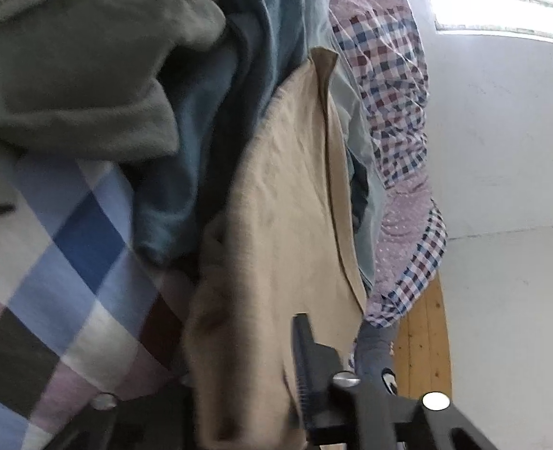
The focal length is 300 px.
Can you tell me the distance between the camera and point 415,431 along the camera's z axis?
0.060m

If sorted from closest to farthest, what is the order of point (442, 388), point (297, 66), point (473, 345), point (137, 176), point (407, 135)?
1. point (137, 176)
2. point (297, 66)
3. point (407, 135)
4. point (442, 388)
5. point (473, 345)

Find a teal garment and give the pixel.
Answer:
[225,96]

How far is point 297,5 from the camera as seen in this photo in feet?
0.610

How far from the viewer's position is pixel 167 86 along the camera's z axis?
0.349 feet

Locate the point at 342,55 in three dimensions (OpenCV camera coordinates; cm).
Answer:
(13.7, -35.0, 52.7)

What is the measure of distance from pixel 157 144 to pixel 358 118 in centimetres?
59.0

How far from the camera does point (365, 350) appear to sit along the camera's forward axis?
930 mm

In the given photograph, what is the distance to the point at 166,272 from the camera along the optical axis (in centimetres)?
11.9

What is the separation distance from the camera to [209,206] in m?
0.148

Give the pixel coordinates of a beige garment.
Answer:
(283,221)

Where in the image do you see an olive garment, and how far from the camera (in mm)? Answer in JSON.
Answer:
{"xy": [72, 57], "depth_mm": 58}

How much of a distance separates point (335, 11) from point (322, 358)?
2.146 ft

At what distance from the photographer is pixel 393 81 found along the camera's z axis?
0.673m

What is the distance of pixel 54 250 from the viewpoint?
0.230 feet

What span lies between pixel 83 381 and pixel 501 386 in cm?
147.7

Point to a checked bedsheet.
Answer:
[9,298]

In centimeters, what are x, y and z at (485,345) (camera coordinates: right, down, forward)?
(98.8, 53.8, 104.3)

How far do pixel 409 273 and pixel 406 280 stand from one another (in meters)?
0.026

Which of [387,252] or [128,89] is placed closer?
[128,89]

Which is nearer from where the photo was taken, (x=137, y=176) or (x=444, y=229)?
(x=137, y=176)
